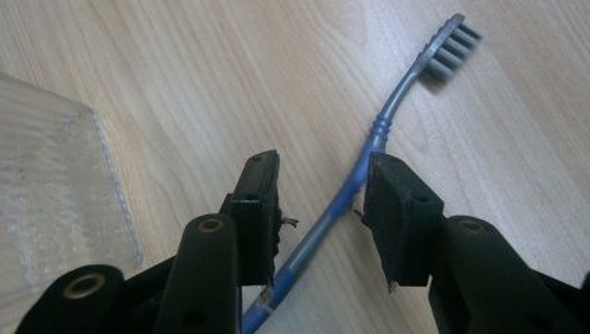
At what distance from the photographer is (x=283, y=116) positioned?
15.4 cm

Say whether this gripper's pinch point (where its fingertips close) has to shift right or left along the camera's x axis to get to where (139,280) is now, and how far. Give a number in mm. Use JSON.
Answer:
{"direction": "left", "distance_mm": 42}

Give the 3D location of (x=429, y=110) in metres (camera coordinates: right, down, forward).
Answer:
(0.062, -0.026, 0.140)

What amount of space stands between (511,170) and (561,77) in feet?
0.15

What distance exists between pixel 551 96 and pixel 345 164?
9.3 cm

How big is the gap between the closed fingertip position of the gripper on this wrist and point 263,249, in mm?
42

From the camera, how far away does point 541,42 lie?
13.2cm

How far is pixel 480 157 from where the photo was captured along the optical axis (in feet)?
0.44

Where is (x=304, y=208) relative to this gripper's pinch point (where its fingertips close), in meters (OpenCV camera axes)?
(-0.005, 0.012, 0.035)

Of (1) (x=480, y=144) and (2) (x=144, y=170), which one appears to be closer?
(1) (x=480, y=144)

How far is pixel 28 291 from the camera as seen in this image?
0.11 m

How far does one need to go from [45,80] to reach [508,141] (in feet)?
0.85

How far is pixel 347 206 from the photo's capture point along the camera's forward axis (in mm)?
143

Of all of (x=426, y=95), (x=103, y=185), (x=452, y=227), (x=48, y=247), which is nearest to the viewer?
(x=452, y=227)

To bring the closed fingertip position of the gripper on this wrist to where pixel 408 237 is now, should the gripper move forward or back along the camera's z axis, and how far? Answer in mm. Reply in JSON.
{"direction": "back", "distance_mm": 39}

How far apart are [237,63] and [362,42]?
66 millimetres

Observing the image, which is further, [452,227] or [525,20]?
[525,20]

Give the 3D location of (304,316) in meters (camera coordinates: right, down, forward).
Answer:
(0.004, 0.071, 0.144)

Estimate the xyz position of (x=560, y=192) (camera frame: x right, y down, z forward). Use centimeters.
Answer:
(11.2, 1.1, 12.6)

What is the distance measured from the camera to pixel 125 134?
6.79 inches

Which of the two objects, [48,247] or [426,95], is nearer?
[48,247]

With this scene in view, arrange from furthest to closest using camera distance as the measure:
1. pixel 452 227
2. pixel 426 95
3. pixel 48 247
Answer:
pixel 426 95, pixel 48 247, pixel 452 227

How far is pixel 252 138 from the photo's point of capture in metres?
0.16

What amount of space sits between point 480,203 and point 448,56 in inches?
2.60

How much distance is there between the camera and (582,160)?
0.412 feet

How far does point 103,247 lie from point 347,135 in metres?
0.13

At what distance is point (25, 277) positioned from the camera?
10.6cm
